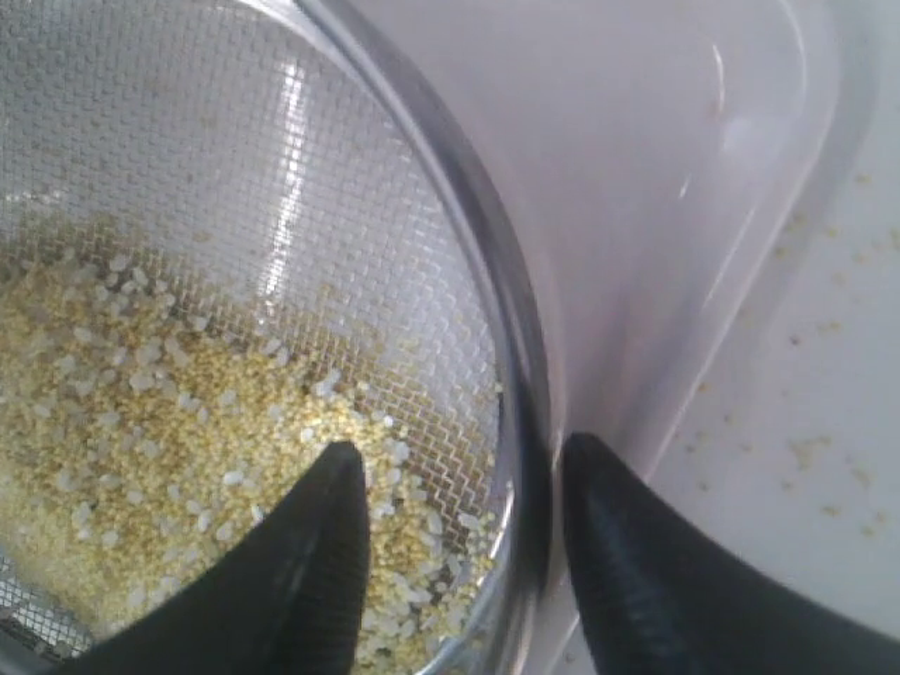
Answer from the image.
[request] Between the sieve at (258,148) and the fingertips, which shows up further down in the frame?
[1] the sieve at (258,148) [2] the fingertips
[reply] 2
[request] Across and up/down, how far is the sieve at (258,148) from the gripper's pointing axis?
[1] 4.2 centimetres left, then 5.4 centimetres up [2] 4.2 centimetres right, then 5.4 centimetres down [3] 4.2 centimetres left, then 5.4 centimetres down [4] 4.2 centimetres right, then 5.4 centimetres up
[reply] 1
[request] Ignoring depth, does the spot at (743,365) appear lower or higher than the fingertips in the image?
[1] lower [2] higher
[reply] 2
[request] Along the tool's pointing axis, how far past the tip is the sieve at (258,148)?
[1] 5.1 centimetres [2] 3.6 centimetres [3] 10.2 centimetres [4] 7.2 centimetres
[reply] 1
